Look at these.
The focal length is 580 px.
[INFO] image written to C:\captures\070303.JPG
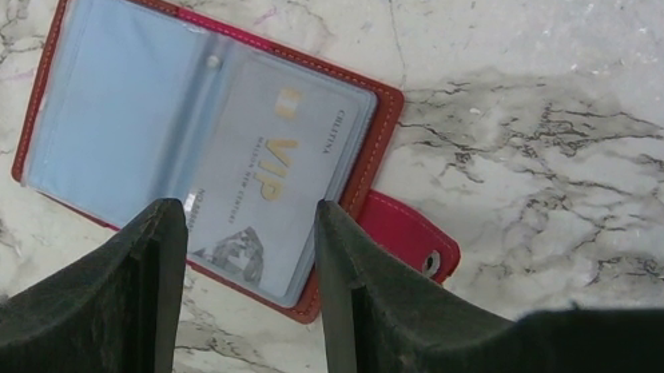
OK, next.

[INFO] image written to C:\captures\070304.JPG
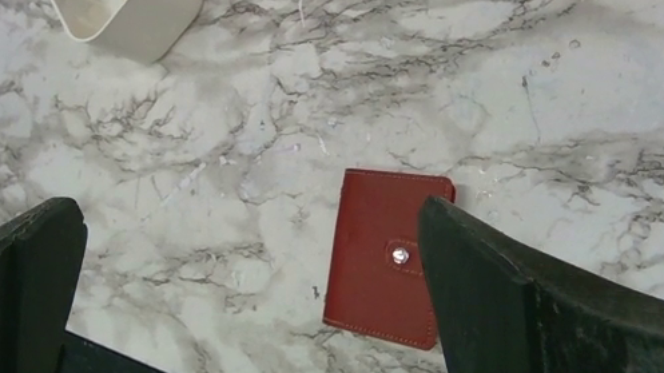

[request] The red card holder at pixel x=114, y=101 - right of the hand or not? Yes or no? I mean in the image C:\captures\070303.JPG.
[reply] No
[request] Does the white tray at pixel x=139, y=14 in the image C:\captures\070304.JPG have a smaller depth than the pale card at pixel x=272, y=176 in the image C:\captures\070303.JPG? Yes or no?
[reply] No
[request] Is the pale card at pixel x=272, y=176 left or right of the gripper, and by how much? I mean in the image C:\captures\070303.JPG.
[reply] Right 0.7 cm
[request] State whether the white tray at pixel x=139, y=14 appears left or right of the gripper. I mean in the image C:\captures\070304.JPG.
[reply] Left
